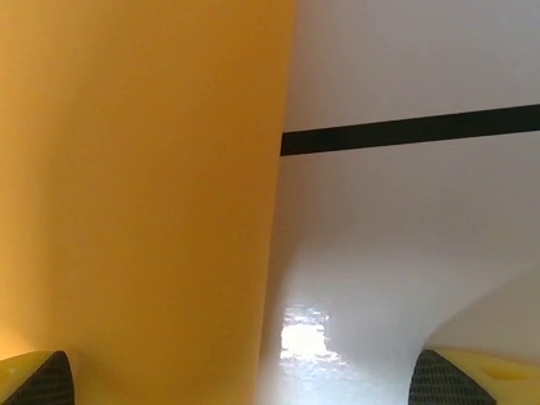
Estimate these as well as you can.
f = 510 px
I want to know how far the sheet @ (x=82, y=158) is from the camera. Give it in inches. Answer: 3.6 inches.
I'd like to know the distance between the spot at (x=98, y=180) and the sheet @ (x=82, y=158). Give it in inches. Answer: 0.2 inches.
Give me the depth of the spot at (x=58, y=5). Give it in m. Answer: 0.084 meters.
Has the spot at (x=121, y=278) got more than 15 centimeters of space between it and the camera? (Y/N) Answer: N.
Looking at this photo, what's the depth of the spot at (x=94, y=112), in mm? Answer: 88 millimeters.
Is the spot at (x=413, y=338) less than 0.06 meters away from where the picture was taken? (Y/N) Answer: N.
